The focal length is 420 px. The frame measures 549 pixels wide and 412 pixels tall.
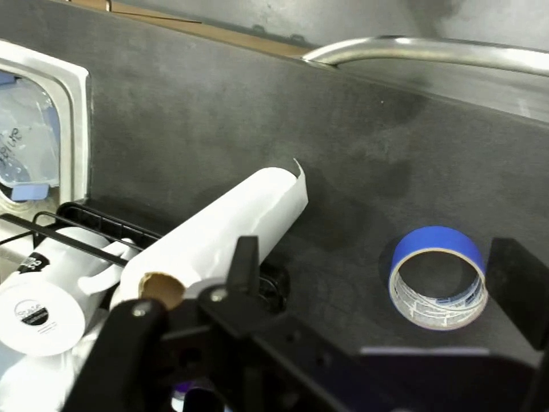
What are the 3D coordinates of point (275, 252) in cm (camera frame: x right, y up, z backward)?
(0.1, -5.1, -46.7)

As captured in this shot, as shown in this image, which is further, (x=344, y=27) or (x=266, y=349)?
(x=344, y=27)

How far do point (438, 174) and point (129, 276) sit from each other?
277 millimetres

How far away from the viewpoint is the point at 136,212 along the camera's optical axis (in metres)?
0.514

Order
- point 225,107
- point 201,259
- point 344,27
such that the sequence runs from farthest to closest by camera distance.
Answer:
point 344,27
point 225,107
point 201,259

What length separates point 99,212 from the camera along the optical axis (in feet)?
1.571

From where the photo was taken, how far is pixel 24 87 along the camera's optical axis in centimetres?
65.6

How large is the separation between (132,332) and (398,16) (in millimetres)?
1188

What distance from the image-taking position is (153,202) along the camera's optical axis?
0.501m

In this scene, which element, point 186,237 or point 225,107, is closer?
point 186,237

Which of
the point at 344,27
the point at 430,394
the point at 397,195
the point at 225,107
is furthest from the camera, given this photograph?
the point at 344,27

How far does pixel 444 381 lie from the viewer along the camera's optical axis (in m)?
0.084

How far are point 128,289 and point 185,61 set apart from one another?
25.5 centimetres

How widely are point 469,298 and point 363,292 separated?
0.106 m

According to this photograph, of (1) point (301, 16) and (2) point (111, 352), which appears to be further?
(1) point (301, 16)

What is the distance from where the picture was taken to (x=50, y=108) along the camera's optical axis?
2.122ft

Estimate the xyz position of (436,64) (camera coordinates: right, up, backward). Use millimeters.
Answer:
(178, 156, -454)

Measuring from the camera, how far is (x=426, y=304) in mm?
408

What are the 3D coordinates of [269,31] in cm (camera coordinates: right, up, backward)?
(-1.3, 51.1, -123.4)

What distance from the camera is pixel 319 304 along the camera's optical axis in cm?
46.9

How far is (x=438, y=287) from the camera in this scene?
1.361 ft

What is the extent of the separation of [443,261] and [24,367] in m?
0.428

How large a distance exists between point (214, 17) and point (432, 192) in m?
1.096
